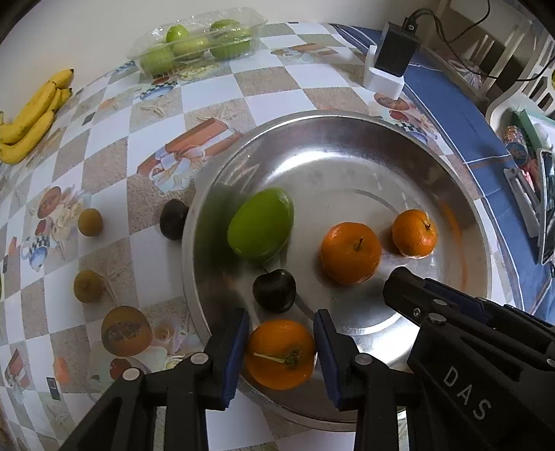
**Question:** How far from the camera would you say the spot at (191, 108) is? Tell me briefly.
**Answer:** The estimated depth of the spot at (191, 108) from the camera is 21.9 centimetres.

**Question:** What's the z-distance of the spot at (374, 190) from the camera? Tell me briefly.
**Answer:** From the lens, the spot at (374, 190) is about 18.6 centimetres away.

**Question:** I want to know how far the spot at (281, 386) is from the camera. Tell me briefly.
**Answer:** Seen from the camera, the spot at (281, 386) lies at a depth of 8.9 centimetres.

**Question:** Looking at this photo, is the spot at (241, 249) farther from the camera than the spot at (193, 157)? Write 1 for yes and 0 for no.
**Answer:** 0

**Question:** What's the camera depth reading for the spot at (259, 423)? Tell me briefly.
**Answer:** The spot at (259, 423) is at a depth of 11.7 centimetres.

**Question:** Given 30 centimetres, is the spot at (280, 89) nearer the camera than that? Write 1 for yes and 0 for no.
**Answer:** 1

